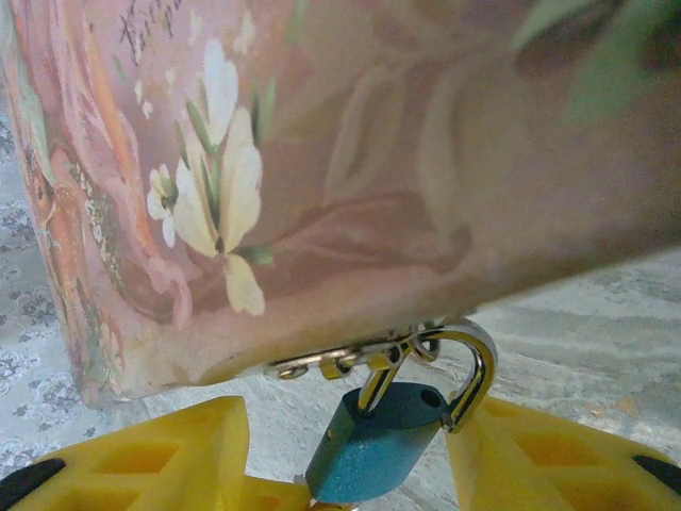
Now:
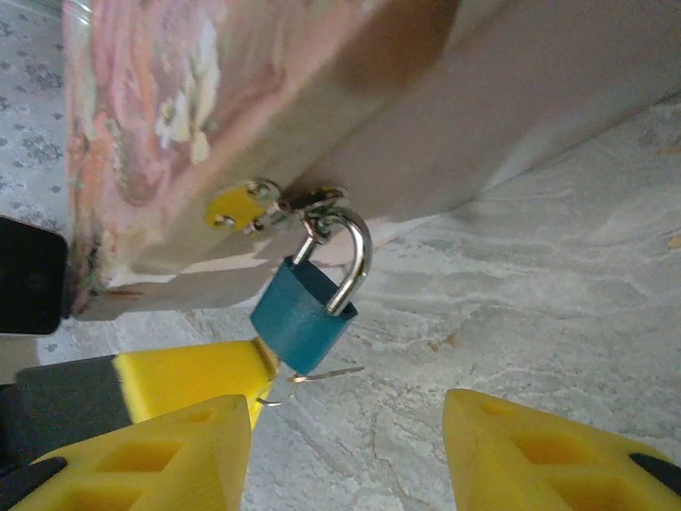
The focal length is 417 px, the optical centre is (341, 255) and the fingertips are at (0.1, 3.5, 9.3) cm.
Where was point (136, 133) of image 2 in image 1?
[117, 199]
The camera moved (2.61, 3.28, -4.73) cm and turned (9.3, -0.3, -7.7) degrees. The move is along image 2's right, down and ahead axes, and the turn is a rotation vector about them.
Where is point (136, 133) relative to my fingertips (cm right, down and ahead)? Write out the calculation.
Match in image 1: (117, 199)
Lens distortion: small
Without the rotation = (117, 199) rotated by (-9.3, 0.3, 7.7) degrees = (128, 238)
Disparity in y = 238 − 133 = 105 px
Pixels from centre = 238 − 255 = -17 px
Depth = (focal length × move down − pixels from centre × move ahead) / disparity = (417 × 3.28 − (-17) × (-4.73)) / 105 = (1367.76 − 80.41) / 105 = 1287.35 / 105 = 12.3 cm
Right of the camera = (x − centre x) × depth / focal length = (136 − 341) × 12.3 / 417 = -6.0 cm
Down from the camera = (y − centre y) × depth / focal length = (133 − 255) × 12.3 / 417 = -3.6 cm
Offset = (right, down, depth) − fingertips = (-6.0, -3.6, 12.3) − (0.1, 3.5, 9.3) = (-6.1, -7.1, 3.0) cm
Between the fingers? no
